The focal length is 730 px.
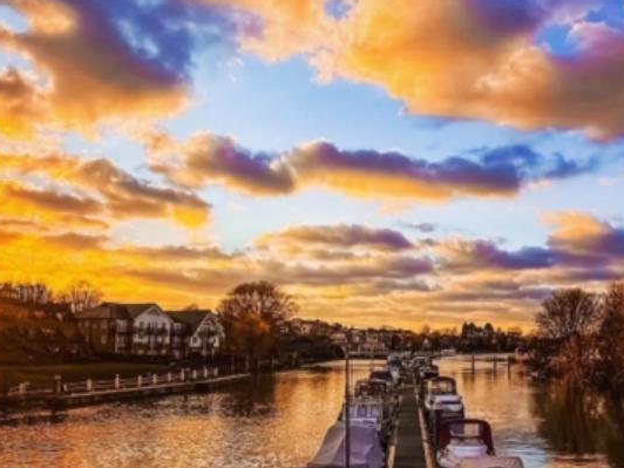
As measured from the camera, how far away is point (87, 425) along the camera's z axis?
66.4 meters

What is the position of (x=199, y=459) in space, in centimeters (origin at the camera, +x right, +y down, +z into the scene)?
(-728, 1483, 4880)

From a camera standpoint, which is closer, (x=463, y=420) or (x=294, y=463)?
(x=463, y=420)

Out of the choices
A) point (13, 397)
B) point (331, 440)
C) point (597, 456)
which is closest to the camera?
point (331, 440)

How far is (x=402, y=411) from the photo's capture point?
68.0 meters

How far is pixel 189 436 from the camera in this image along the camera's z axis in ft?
193

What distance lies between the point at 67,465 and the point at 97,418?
974 inches

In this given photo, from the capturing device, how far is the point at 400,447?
46.1 m

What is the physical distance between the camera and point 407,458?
4204 cm

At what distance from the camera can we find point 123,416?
72.5m

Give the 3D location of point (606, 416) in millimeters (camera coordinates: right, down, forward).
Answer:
(28203, 17521, 67145)

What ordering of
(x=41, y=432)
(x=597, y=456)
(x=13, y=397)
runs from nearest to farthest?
(x=597, y=456) → (x=41, y=432) → (x=13, y=397)

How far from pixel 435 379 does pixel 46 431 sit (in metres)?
36.1

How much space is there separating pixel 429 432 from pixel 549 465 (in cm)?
1208

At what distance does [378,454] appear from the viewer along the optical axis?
34.0 metres

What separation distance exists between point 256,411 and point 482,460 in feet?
169

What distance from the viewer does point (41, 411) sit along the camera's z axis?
75901 mm

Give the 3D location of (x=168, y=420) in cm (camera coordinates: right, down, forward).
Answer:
(-1328, 1745, 6970)

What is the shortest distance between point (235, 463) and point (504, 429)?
24833 mm

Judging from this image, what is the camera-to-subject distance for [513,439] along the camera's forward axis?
54547mm

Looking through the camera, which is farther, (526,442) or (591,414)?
(591,414)

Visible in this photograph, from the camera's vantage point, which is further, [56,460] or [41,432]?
[41,432]

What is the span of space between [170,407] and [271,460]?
35.7 metres
